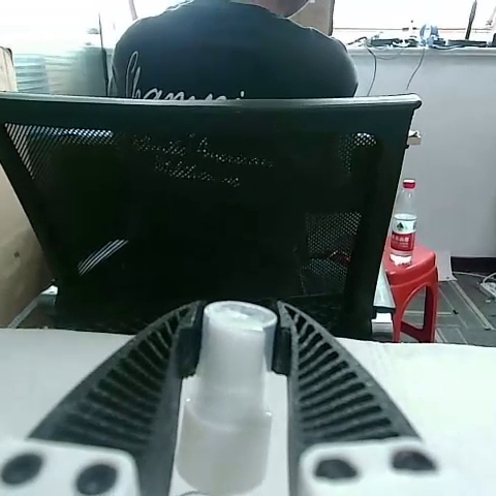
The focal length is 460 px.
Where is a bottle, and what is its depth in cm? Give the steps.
Position in the image: (403, 222)
Endpoints: (401, 264), (407, 178)
Apparent size = √((407 − 401)² + (264 − 178)²) = 86 px
True size ≈ 20.3 cm
Distance = focal length × true size / apparent size = 460 × 20.3 / 86 = 108.6 cm
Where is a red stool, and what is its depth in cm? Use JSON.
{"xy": [407, 278], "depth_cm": 109.6}
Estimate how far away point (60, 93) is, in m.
1.376
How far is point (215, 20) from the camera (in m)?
0.644
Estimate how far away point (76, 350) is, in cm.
38.6
